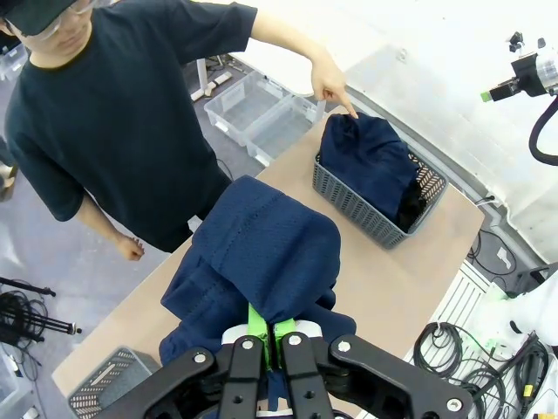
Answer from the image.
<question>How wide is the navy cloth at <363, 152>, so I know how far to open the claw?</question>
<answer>257 mm</answer>
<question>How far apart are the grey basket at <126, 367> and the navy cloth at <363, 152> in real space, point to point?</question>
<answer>786 mm</answer>
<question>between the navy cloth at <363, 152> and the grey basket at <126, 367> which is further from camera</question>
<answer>the navy cloth</answer>
